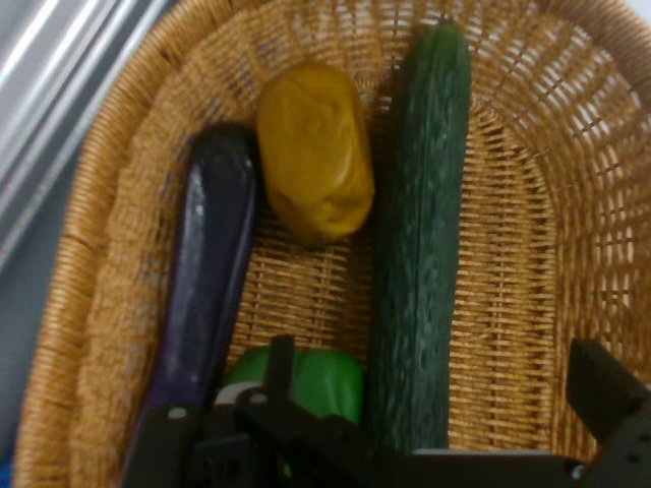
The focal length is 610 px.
Q1. How far off is the dark purple eggplant at 203,276 from whoever took this picture? Answer in millimeters.
A1. The picture puts the dark purple eggplant at 203,276 at a depth of 280 millimeters.

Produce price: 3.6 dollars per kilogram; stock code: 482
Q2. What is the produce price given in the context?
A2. 3.6 dollars per kilogram

Q3. Depth reading at point 492,254? Answer in millimeters.
A3. The depth at point 492,254 is 311 millimeters.

Q4. If I'm looking through this camera, how far away is the green pepper at 304,378? Answer in millimeters.
A4. The estimated depth of the green pepper at 304,378 from the camera is 250 millimeters.

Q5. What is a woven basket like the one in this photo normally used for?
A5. It is normally used for holding, storing or carrying things.

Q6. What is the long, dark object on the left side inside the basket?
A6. It is a dark purple eggplant.

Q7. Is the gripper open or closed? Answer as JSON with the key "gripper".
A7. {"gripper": "open"}

